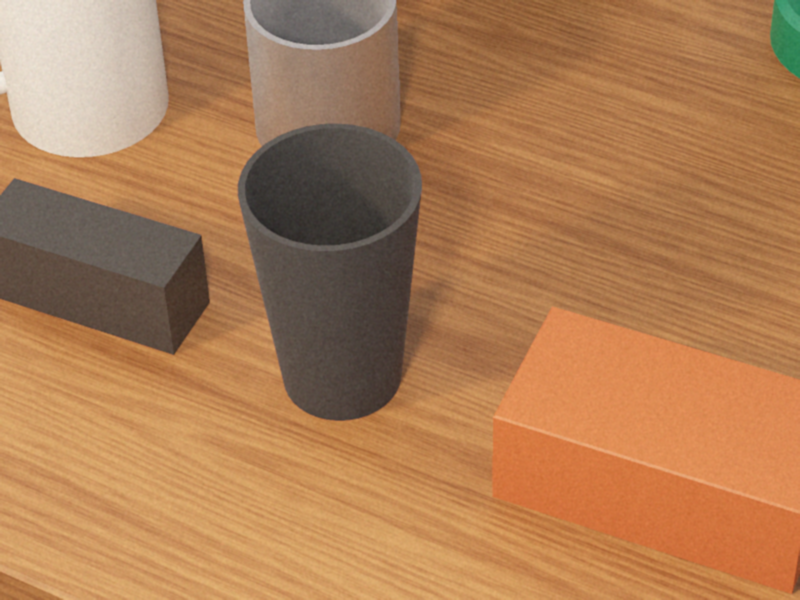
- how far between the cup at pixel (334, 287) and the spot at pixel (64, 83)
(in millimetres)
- 226 millimeters
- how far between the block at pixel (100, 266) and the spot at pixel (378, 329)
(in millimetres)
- 132 millimeters
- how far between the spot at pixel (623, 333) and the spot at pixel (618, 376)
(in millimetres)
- 24 millimeters
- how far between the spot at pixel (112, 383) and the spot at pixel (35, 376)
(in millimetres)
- 35 millimeters
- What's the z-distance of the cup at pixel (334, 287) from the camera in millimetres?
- Close to 885 millimeters.
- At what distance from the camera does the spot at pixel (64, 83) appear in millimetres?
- Roughly 1042 millimeters.
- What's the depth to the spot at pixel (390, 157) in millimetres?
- Depth: 912 millimeters.
